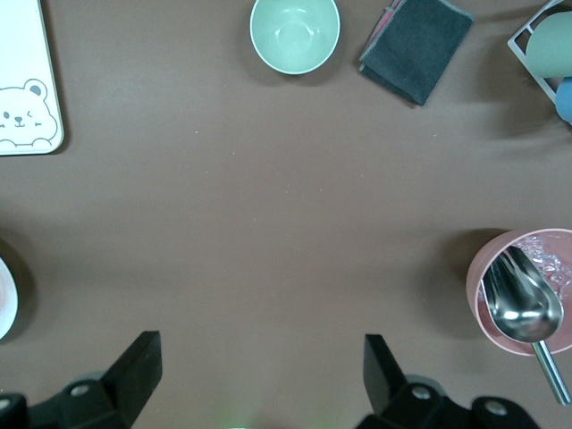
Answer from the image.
**I want the one farther from the camera, the spot at (x=132, y=401) or the spot at (x=502, y=110). Reply in plain English.**
The farther one is the spot at (x=502, y=110).

**How far into the scene is the spot at (x=486, y=382), counting from the camera, in m? Reply in plain English.**
The spot at (x=486, y=382) sits about 0.628 m away.

**Camera distance of the spot at (x=544, y=416), in m? Reply in plain English.**
It's 0.641 m away.

**How far would I have to move to get from the spot at (x=103, y=364) to the spot at (x=231, y=407) in a straight line, in m? Reply in plain English.**
Around 0.250 m, point to point.

**the spot at (x=231, y=407) vs the spot at (x=211, y=123), which is further away
Reply in plain English.**
The more distant is the spot at (x=231, y=407).

**What's the distance from my viewpoint to the spot at (x=103, y=364), in m? Reply in plain English.**
Depth: 0.627 m.

